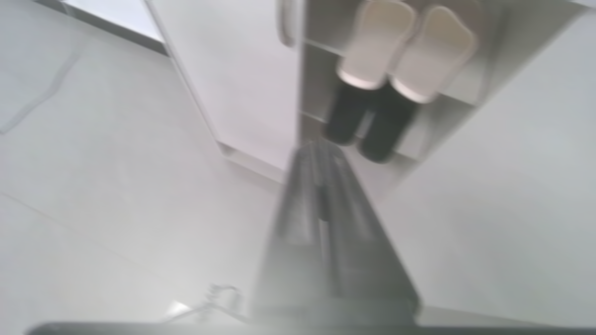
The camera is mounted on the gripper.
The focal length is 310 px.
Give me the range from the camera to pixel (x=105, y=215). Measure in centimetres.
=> 99.3 centimetres
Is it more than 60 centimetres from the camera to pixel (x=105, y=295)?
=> Yes
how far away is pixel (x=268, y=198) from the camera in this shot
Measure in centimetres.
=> 96.9 centimetres
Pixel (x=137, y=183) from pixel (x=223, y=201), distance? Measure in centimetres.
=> 30.9 centimetres
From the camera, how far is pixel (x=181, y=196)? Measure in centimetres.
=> 99.5 centimetres
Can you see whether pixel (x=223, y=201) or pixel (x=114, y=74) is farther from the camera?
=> Pixel (x=114, y=74)
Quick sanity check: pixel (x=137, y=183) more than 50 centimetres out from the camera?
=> Yes
